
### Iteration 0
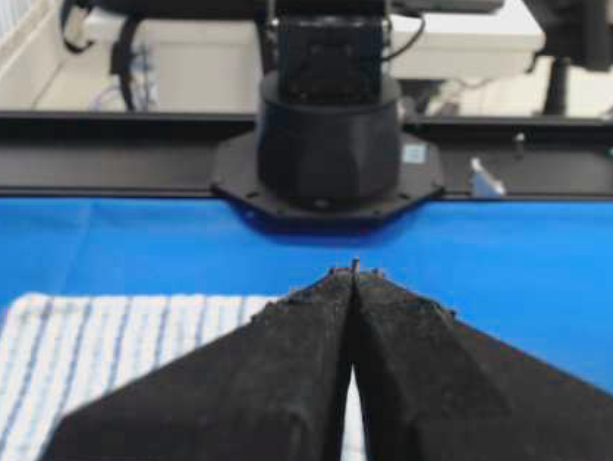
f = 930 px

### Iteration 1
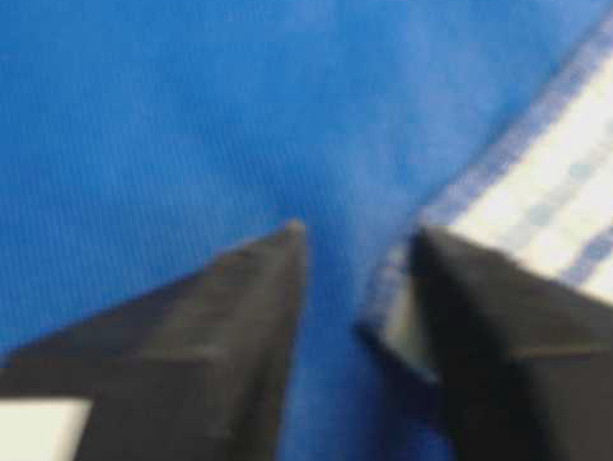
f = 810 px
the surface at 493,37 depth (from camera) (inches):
7
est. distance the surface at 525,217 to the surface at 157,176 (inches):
3
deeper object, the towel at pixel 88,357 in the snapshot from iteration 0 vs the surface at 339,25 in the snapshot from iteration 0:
surface at 339,25 in the snapshot from iteration 0
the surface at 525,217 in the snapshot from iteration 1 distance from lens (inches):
6
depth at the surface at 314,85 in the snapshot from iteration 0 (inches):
29
